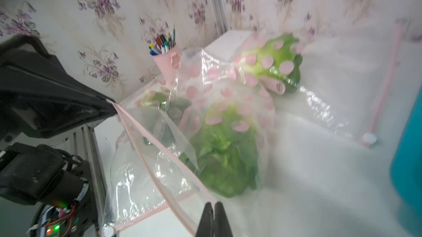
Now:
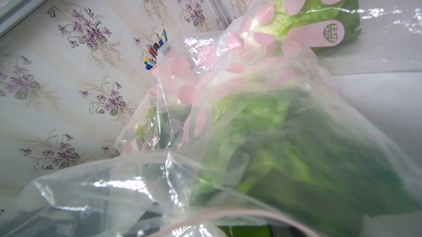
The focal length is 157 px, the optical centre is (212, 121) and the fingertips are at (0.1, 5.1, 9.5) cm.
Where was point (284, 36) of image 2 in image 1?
[257, 76]
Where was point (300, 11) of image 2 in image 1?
[269, 68]
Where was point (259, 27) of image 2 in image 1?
[245, 64]
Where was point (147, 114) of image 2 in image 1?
[155, 97]
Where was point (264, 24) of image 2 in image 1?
[248, 64]
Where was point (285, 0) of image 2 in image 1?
[263, 56]
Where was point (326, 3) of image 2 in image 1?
[280, 71]
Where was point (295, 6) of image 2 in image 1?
[267, 64]
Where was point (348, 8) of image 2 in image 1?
[290, 79]
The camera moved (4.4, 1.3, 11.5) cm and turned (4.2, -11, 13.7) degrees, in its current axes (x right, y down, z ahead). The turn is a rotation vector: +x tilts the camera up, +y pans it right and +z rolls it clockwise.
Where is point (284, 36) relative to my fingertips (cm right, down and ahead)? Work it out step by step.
Same point in image 1: (257, 76)
Lens distortion: small
Without the rotation = (257, 76) rotated by (-4.2, 11, -13.7) degrees = (279, 72)
Disparity in y = 72 - 36 = 36 px
Pixels from centre = 72 - 121 = -49 px
Depth = (focal length · move down - pixels from centre · move ahead) / disparity = (157 · 1.3 - (-49) · 11.5) / 36 = (204.1 - (-563.5)) / 36 = 767.6 / 36 = 21.3 cm
Right of the camera ≈ 9.7 cm
Down from the camera ≈ -10.8 cm
Offset = (right, down, depth) - fingertips = (9.7, -10.8, 21.3) - (0.1, 5.1, 9.5) = (9.6, -15.9, 11.8) cm
Between the fingers? no
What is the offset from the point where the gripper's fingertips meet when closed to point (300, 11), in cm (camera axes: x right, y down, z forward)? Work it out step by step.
Same point in image 1: (269, 68)
Lens distortion: small
Without the rotation = (269, 68) rotated by (-4.2, 11, -13.7) degrees = (289, 60)
Disparity in y = 60 - 11 = 49 px
Pixels from centre = 60 - 121 = -61 px
Depth = (focal length · move down - pixels from centre · move ahead) / disparity = (157 · 1.3 - (-61) · 11.5) / 49 = (204.1 - (-701.5)) / 49 = 905.6 / 49 = 18.5 cm
Right of the camera ≈ 10.4 cm
Down from the camera ≈ -12.2 cm
Offset = (right, down, depth) - fingertips = (10.4, -12.2, 18.5) - (0.1, 5.1, 9.5) = (10.3, -17.3, 9.0) cm
Between the fingers? no
